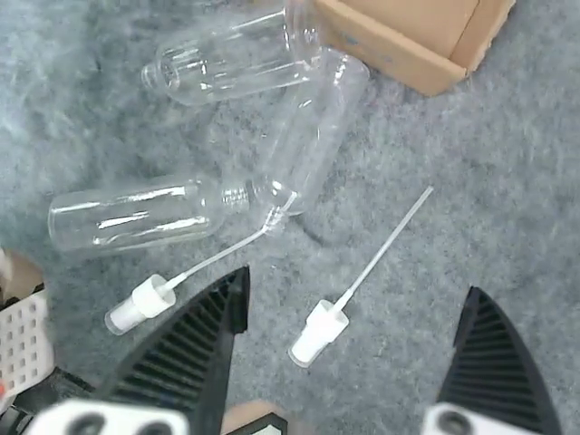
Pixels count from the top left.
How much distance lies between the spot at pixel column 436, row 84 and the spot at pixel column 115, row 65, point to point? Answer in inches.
8.0 in

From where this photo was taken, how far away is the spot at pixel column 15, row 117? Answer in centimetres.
Maybe 27.7 cm.

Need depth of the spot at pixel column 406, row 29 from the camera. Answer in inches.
Roughly 10.2 in from the viewpoint.

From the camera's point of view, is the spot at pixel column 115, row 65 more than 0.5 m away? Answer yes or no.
no

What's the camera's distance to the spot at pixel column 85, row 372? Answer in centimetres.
It's about 28.4 cm away.

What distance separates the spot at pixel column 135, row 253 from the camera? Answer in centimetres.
It's about 27.4 cm away.

